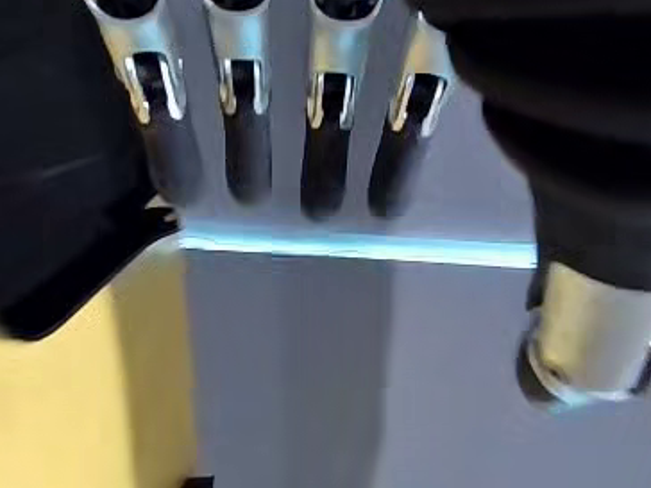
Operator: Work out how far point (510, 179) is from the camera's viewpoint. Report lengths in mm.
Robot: I'd estimate 775 mm.
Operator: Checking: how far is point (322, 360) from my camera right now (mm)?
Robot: 874 mm, roughly.
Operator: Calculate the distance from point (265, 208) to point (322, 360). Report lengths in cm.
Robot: 26.5 cm or so.
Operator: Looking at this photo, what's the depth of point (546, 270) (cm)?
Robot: It's about 7.6 cm away.
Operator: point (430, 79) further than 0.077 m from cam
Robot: yes
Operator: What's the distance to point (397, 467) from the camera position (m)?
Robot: 0.963 m from the camera.
